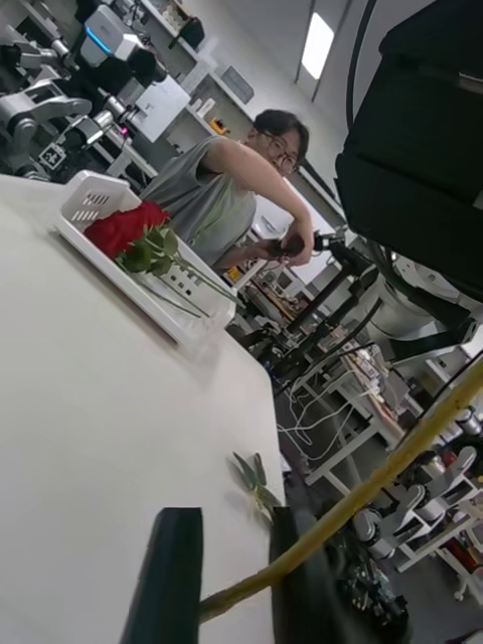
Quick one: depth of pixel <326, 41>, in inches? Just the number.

169.1

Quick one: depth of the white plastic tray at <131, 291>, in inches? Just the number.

27.2

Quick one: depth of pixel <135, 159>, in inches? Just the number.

111.2

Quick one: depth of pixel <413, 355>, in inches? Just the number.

18.3

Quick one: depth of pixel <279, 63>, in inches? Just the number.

205.4

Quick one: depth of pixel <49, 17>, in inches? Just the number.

199.9

